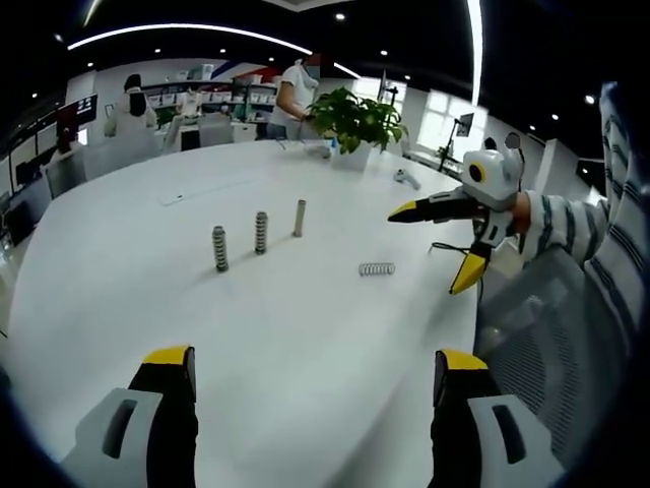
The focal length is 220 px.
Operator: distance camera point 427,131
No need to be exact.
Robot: 4505 mm
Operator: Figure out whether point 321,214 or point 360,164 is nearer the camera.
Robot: Point 321,214
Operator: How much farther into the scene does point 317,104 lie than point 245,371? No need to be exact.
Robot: 543 mm
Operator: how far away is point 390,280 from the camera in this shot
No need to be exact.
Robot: 289 mm
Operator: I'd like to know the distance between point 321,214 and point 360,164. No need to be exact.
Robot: 518 mm
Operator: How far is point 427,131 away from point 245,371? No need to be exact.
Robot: 6179 mm
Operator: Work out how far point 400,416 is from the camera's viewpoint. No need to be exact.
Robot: 138 mm
